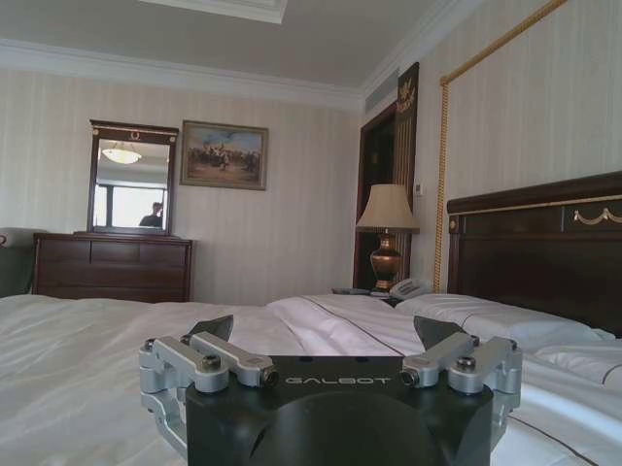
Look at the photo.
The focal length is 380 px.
Looking at this photo, what's the depth of the spot at column 22, row 41? Give it in meters. Just the number.
Answer: 3.18
Estimate the distance from the camera to the spot at column 206, row 178. Give it in meters. Just the number.
Answer: 3.61
From the spot at column 22, row 41, how far is the spot at column 206, row 178? Give it in meters. Just the number.
Answer: 1.86
Between the spot at column 66, row 96 and the spot at column 521, row 311, what's closest to the camera?
Answer: spot at column 521, row 311
